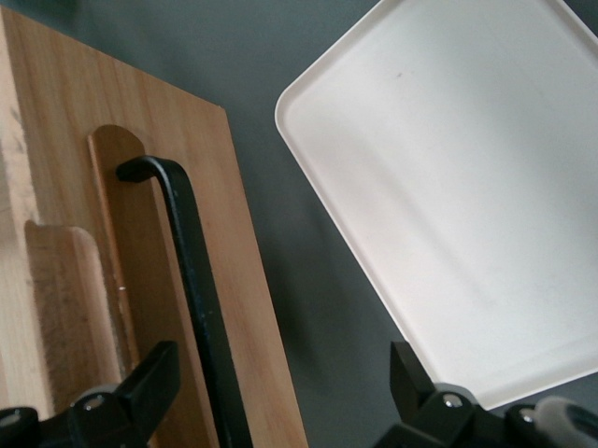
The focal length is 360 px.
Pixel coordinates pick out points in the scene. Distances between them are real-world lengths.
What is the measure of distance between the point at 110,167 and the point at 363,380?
1.085 feet

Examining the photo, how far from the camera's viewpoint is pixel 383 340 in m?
0.371

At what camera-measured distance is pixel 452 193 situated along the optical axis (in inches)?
13.32

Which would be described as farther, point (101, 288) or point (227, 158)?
point (227, 158)

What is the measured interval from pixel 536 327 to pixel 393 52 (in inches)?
11.40

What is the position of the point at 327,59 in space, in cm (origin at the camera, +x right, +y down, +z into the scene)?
(2.6, -17.6, 38.2)

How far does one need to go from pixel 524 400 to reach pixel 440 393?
0.962 feet

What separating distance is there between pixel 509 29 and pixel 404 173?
153 millimetres

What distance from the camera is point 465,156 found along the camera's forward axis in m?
0.333

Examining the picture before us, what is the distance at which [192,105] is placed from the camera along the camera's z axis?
0.229 m

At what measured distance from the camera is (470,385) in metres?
0.336

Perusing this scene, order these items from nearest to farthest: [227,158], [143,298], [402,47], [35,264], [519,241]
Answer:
[35,264] < [143,298] < [227,158] < [519,241] < [402,47]

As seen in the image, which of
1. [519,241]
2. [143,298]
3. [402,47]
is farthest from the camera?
[402,47]

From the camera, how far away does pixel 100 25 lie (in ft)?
1.778

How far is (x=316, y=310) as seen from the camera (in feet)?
1.318

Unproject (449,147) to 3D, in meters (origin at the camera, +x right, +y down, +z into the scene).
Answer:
(0.138, -0.072, 0.338)

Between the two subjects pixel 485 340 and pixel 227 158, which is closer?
pixel 227 158

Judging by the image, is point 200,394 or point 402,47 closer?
point 200,394

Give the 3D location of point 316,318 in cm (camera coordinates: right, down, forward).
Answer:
(1.5, 10.5, 40.2)

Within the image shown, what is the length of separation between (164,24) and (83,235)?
0.453 m

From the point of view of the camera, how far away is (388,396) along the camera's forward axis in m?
0.370

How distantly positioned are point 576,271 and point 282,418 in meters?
0.268

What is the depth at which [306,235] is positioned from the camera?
404 millimetres
